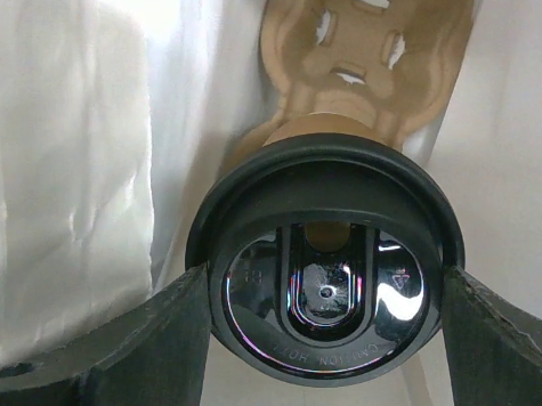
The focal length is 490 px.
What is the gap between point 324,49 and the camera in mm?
227

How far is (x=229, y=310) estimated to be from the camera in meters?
0.149

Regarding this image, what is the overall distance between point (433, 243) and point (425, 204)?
0.012 metres

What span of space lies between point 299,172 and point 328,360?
61 mm

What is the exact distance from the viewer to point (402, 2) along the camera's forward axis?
0.715ft

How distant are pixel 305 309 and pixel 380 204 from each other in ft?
0.138

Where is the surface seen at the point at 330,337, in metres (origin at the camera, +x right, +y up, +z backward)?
(0.018, -0.041, -0.149)

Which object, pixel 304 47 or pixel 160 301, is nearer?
pixel 160 301

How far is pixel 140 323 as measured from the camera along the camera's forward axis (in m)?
0.101

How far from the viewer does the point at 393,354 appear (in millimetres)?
150

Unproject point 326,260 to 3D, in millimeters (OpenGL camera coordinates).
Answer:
(17, -17, -143)

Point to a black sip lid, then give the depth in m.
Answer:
(324,277), 0.145 m

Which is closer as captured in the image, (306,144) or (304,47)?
(306,144)

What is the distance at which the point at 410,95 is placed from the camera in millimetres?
238

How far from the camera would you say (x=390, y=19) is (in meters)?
0.223

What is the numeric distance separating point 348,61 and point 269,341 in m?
0.138

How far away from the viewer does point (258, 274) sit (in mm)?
145

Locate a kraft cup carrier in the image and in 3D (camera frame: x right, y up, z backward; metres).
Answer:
(364, 38), at (0.043, 0.076, -0.226)

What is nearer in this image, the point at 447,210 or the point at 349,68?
the point at 447,210
